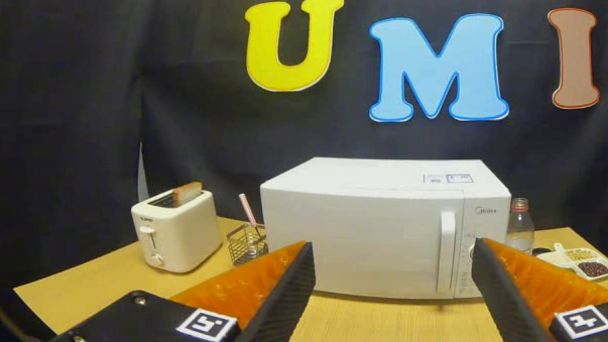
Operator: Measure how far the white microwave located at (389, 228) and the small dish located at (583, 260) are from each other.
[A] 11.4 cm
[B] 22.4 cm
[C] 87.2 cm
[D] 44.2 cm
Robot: [D] 44.2 cm
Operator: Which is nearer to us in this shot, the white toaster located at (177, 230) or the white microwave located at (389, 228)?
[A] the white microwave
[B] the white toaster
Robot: [A] the white microwave
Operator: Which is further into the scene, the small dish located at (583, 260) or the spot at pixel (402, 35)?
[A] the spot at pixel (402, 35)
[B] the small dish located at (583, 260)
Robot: [A] the spot at pixel (402, 35)
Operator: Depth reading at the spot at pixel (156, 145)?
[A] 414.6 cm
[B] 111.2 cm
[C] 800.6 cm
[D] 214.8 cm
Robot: [B] 111.2 cm
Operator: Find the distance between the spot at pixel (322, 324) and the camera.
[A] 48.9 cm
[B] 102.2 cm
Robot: [A] 48.9 cm
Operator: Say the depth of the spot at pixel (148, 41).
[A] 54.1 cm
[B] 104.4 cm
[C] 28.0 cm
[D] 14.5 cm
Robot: [B] 104.4 cm
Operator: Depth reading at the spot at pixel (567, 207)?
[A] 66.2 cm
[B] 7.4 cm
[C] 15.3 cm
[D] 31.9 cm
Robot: [A] 66.2 cm
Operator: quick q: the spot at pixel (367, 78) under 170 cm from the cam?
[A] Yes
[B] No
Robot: [A] Yes
